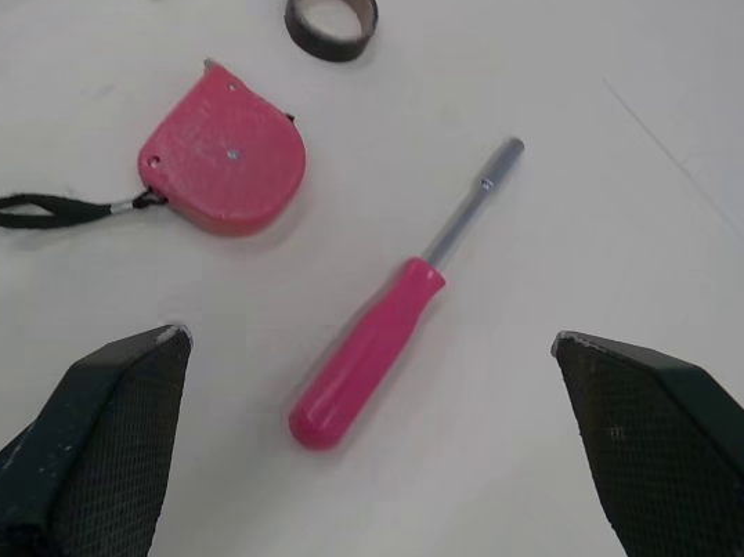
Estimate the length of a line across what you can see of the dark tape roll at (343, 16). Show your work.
Physical span ≈ 4.3 cm
Edges: (285, 16), (378, 16)
Span in the image = 378 - 285 = 93 px
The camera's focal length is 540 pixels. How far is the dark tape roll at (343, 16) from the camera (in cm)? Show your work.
Distance = focal length × physical span / span in the image = 540 × 4.3 / 93 = 25.0 cm
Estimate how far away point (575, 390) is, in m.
0.095
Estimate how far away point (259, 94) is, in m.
0.233
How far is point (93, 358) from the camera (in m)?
0.077
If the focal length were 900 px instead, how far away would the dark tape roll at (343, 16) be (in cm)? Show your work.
Distance = focal length × physical span / span in the image = 900 × 4.3 / 93 = 41.6 cm
